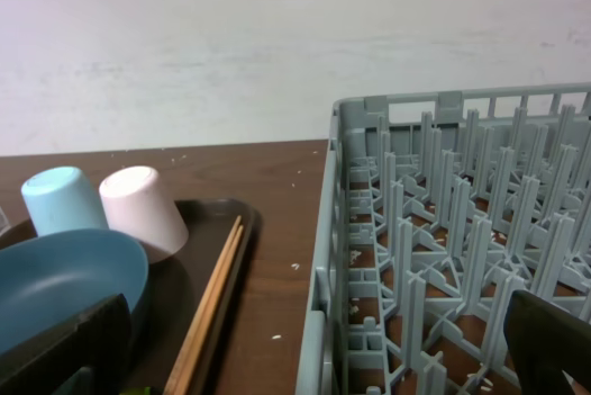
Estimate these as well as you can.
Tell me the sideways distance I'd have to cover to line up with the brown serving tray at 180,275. Left by 13.9 cm.
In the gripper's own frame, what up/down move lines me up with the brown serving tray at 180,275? Down by 15.2 cm.
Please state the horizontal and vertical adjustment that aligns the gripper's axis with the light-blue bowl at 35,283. Left by 27.7 cm, down by 15.5 cm.
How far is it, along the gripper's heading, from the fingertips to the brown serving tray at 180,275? Roughly 21.8 cm.
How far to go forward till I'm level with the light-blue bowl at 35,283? Roughly 20.7 cm.
